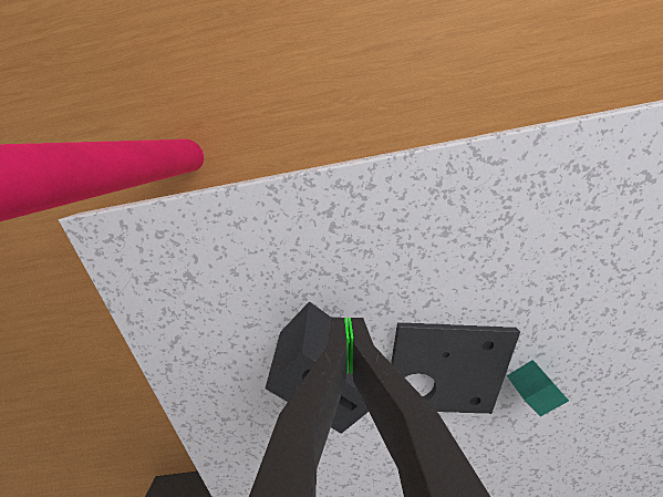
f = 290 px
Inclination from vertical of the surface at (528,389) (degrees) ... 1
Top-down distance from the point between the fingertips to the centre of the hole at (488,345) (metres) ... 0.20
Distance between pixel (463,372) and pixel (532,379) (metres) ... 0.07
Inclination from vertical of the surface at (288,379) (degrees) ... 90
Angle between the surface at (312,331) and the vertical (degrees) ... 0
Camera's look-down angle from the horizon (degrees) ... 68
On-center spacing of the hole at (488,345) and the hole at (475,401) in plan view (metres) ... 0.08
